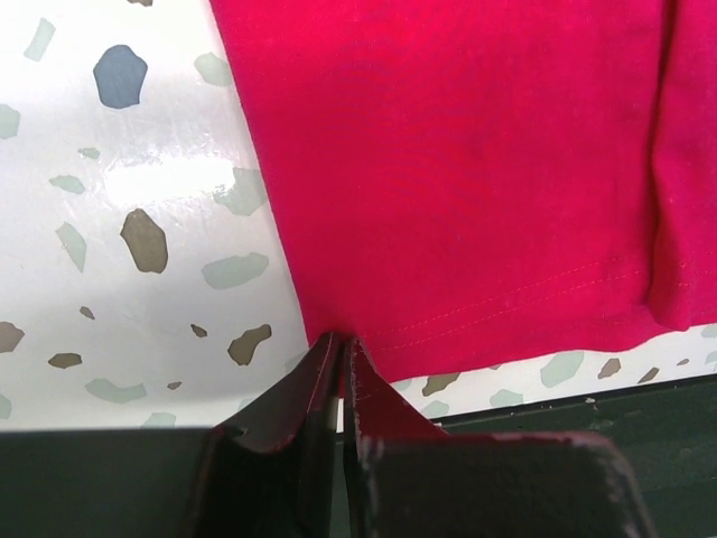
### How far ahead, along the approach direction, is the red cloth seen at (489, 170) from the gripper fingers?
Roughly 2.9 cm

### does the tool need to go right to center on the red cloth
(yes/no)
Yes

